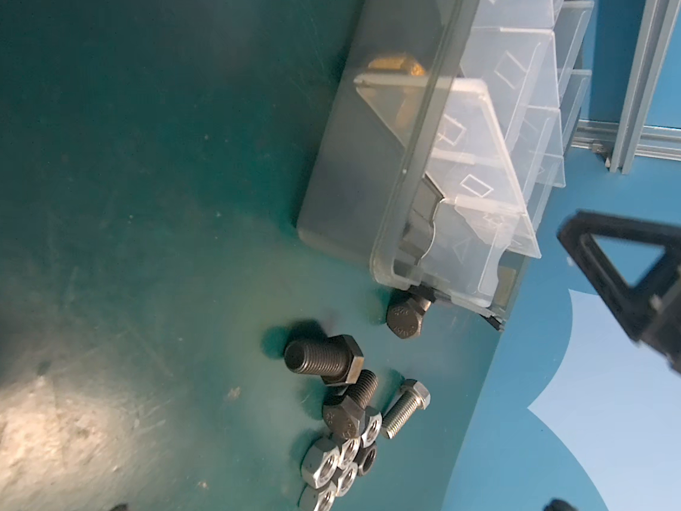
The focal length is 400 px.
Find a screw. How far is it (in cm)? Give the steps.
Pixel: (413, 400)
Opposite edges: (384, 433), (422, 384)
Span in the image = √((422 - 384)² + (433 - 384)²) = 62 px
Real span ≈ 5.0 cm
Distance = focal length · real span / span in the image = 400 · 5.0 / 62 = 32.3 cm
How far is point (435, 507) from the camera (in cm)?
67.7
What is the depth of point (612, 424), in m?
0.621
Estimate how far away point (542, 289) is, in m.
0.675
